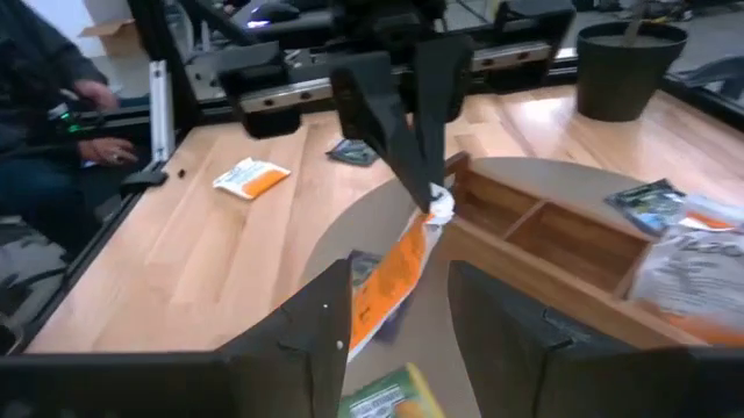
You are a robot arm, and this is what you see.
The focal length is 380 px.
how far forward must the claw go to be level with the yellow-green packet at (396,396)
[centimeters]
Around 8.0 cm to go.
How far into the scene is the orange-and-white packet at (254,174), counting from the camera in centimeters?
Close to 46.7 cm.
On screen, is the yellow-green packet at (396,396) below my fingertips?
Yes.
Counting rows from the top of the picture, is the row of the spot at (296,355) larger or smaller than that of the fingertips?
The row number is larger for the spot at (296,355).
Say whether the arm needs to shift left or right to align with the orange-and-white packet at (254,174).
I'm going with left.
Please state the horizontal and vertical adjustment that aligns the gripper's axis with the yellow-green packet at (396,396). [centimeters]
To center the yellow-green packet at (396,396) on the tool axis, the gripper moves 0.7 cm to the right and 13.2 cm down.
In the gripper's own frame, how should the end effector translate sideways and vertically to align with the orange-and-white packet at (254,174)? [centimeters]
The gripper should go 15.4 cm to the left and 6.6 cm down.
